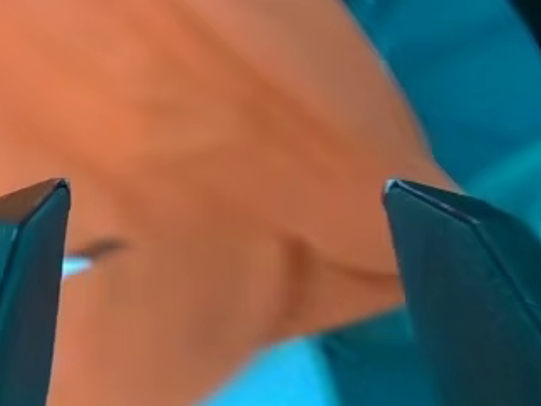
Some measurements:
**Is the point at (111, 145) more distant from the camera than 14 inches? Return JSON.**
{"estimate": false}

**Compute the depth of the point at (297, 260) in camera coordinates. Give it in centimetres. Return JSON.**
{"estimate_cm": 19.3}

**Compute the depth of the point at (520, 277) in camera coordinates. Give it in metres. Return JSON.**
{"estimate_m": 0.076}

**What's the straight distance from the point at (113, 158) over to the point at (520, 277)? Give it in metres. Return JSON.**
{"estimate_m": 0.140}

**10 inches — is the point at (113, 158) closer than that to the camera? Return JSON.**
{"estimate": true}

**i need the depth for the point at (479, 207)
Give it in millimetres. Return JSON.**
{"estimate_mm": 90}

